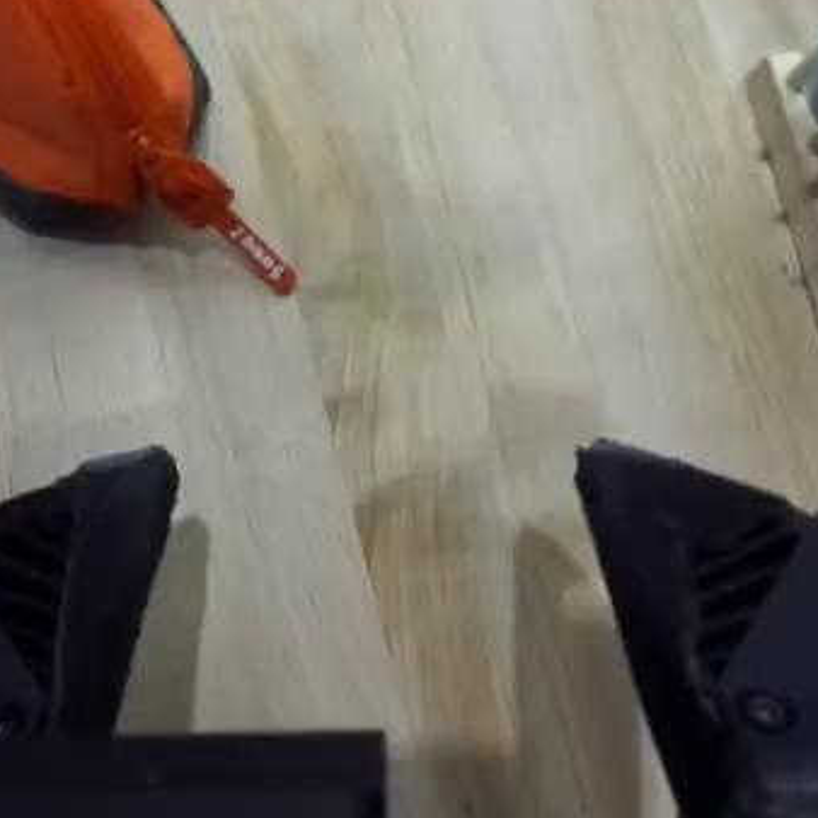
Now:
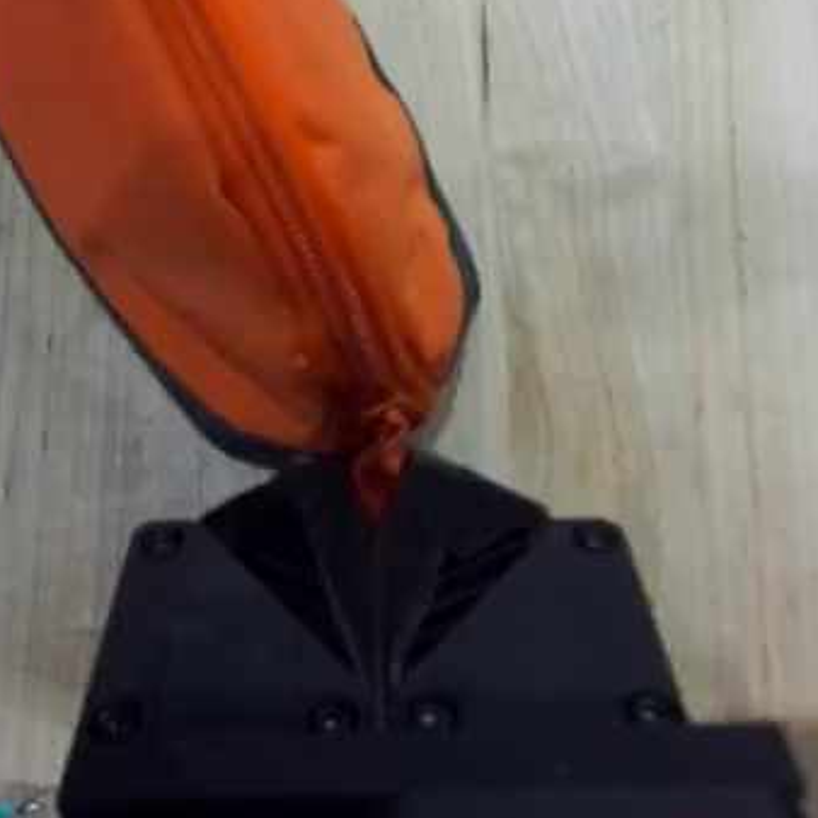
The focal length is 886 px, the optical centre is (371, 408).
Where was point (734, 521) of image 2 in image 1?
[432, 213]
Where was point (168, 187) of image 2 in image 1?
out of view
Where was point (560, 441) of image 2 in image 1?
[300, 177]
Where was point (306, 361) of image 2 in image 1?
[94, 78]
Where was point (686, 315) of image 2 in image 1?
[374, 78]
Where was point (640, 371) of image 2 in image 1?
[349, 121]
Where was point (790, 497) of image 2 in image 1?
[467, 192]
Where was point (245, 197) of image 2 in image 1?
out of view
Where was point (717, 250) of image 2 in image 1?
[388, 30]
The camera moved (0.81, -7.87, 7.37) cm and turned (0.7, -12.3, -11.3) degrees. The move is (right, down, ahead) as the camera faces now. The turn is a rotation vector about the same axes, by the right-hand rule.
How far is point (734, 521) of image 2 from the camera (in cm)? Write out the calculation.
Same point in image 1: (432, 213)
Lens distortion: small
With the camera's turn undone = (432, 213) rotated by (-0.7, 12.3, 11.3) degrees = (666, 252)
Shift in y = 252 - 521 = -269 px
Pixels from centre = 252 - 408 = -156 px
Depth = (focal length * move down - pixels from centre * move ahead) / shift = (886 * (-7.87) - (-156) * 7.37) / (-269) = (-6972.82 - (-1149.72)) / (-269) = -5823.1 / (-269) = 21.6 cm
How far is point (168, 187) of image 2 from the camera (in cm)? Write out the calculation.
Same point in image 1: out of view, so can't triangulate
Depth by eye ≈ 18.3 cm
